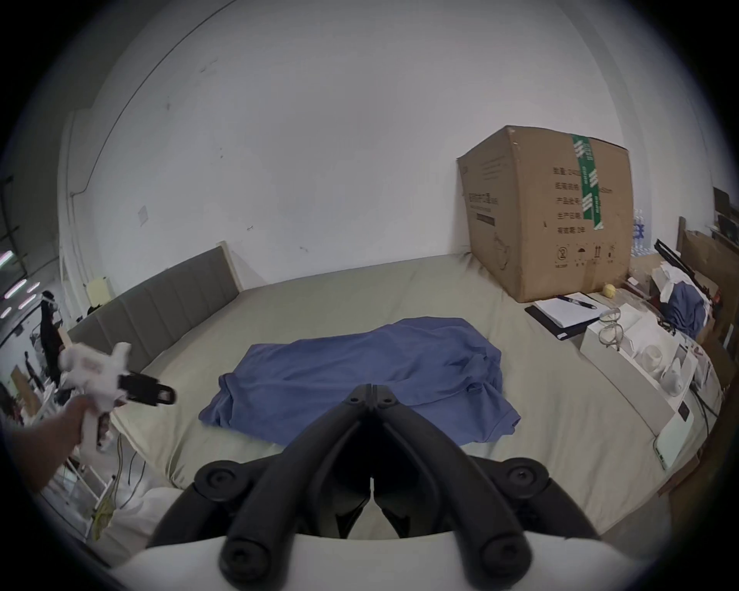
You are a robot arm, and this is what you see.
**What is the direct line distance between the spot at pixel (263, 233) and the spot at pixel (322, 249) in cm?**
About 41 cm, straight-line.

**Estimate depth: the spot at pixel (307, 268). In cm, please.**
Maybe 128 cm.

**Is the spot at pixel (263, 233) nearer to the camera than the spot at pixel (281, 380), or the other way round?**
the spot at pixel (281, 380)

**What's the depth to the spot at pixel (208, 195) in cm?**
It's 114 cm away.

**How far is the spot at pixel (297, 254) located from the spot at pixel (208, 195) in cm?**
82 cm

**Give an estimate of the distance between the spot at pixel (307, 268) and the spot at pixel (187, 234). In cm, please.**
It's about 110 cm.

